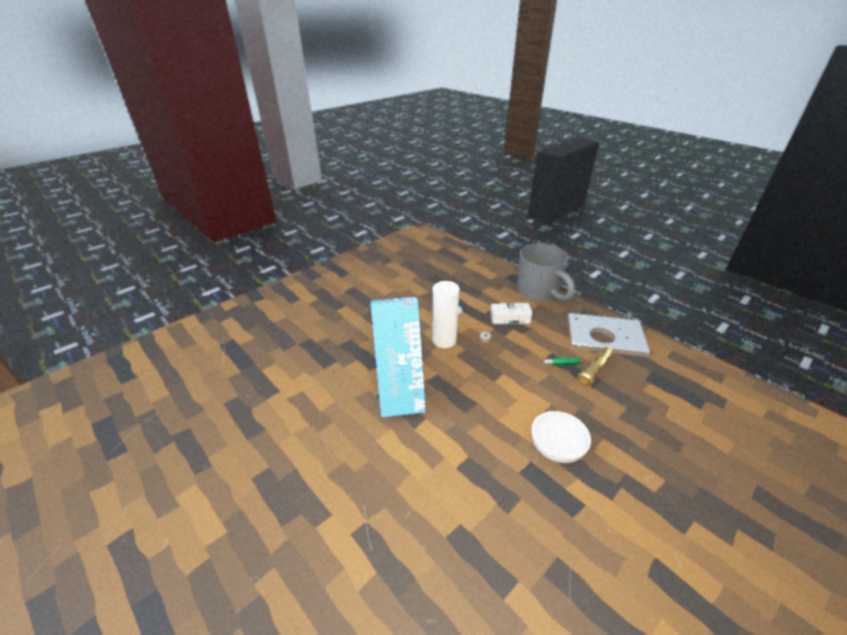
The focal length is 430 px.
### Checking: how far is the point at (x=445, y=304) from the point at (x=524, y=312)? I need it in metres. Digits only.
0.138

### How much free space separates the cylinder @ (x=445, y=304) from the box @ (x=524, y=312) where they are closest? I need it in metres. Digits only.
0.063

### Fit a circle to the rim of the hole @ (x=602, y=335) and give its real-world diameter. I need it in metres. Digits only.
0.034

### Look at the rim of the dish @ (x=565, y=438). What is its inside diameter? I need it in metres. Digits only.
0.056

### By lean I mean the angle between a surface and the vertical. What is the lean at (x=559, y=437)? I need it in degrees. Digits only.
90

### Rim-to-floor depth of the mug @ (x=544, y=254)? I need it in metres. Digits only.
0.060

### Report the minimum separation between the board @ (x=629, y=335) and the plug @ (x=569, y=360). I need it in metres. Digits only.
0.027

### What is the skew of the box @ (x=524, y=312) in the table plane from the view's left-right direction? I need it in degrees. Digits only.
1

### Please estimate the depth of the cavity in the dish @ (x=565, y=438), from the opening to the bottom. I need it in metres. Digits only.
0.014

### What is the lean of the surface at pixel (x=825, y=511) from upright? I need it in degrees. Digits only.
90

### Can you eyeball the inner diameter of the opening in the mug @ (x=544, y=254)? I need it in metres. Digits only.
0.068

